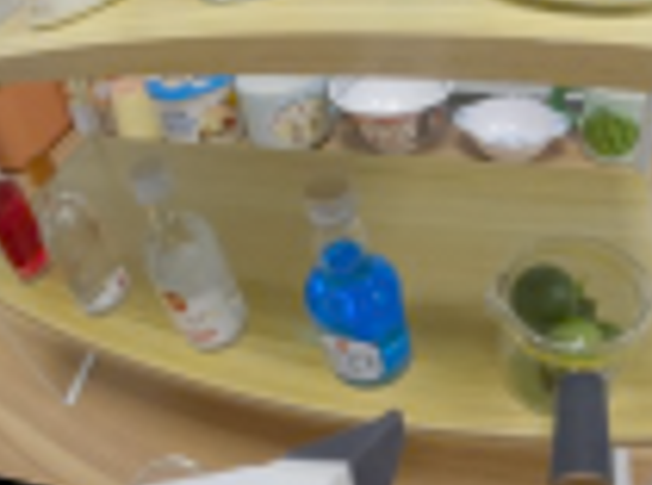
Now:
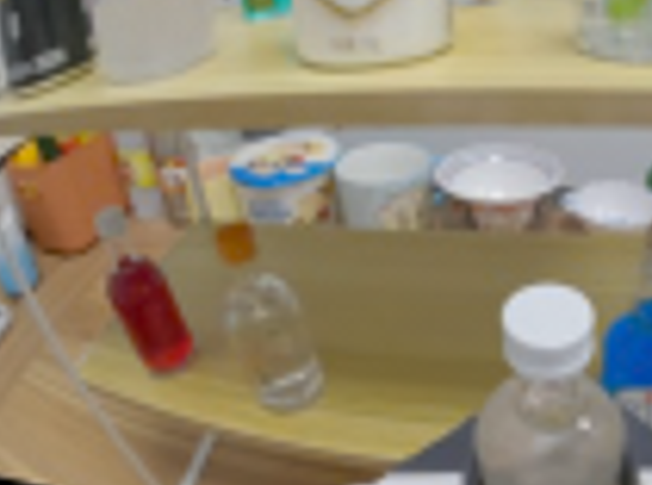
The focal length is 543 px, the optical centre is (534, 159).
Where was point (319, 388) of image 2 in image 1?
[120, 296]
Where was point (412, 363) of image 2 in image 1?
hidden
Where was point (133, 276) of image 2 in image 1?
out of view
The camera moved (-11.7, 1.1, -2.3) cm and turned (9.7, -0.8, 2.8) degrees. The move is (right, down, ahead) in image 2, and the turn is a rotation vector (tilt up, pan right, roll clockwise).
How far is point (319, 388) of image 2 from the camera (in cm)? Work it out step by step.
In image 1: (120, 296)
Lens distortion: too large to triangulate
Depth ≈ 24.1 cm
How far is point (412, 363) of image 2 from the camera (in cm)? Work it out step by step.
In image 1: hidden, so can't triangulate
Depth ≈ 26.8 cm
